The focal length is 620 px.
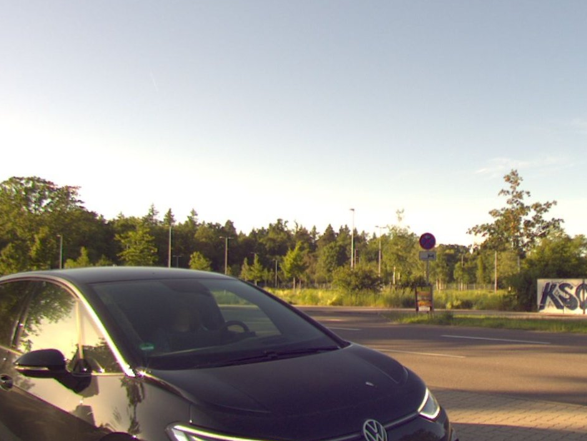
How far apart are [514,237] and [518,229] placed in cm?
63

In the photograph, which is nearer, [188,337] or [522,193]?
[188,337]

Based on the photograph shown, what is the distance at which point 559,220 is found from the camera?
90.4ft

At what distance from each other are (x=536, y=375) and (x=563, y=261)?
1954 cm

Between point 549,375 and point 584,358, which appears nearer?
point 549,375

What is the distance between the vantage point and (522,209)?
28.2 m

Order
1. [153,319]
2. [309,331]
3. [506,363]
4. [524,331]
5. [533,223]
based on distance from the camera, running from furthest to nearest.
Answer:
[533,223]
[524,331]
[506,363]
[153,319]
[309,331]

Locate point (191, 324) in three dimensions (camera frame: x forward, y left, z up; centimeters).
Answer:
(483, 76, -77)

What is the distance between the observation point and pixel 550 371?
9.06 meters

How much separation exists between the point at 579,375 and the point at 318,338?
6391mm

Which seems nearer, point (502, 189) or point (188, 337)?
point (188, 337)

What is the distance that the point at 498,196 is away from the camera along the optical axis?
93.5 ft

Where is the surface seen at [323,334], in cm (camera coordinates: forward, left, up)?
(408, -20, -73)

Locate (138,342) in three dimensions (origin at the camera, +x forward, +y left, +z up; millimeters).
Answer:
(4245, 1010, -792)

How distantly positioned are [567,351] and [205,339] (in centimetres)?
948

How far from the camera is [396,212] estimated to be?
55.1 metres

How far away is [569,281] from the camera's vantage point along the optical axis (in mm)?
24168

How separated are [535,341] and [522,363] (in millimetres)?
4433

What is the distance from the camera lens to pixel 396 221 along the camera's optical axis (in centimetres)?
5548

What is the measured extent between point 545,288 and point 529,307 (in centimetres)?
147

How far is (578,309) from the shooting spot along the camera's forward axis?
937 inches

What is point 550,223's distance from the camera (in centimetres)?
2775

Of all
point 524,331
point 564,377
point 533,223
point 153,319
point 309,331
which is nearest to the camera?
point 309,331
